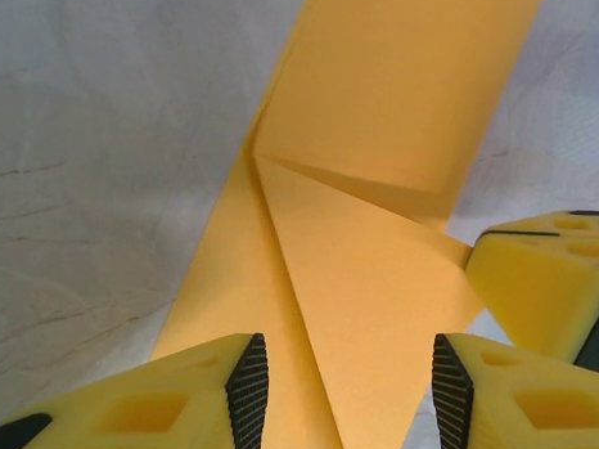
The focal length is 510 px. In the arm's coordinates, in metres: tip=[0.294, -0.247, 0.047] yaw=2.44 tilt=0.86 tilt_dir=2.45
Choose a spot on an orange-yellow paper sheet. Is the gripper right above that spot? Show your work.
Orange-yellow paper sheet: at (324, 255)
Spot straight below the gripper: (242, 289)
Offset right in the picture ~ 0.024 m
Offset up in the picture ~ -0.002 m
Picture right, in the arm's axes = (cos(yaw), sin(yaw)) = (cos(2.44), sin(2.44)) = (-0.764, 0.645)
Picture up, in the arm's axes = (-sin(yaw), cos(yaw)) = (-0.645, -0.764)
Move = offset right * picture right + offset up * picture up = 0.024 * (-0.764, 0.645) + (-0.002) * (-0.645, -0.764) = (-0.017, 0.017) m
Goal = tip + move = (0.294, -0.247) + (-0.017, 0.017) = (0.277, -0.230) m
Distance to move = sqrt((-0.017)**2 + 0.017**2) = 0.024 m
Lined up (within 0.02 m)? 0.024 >= 0.02, so no
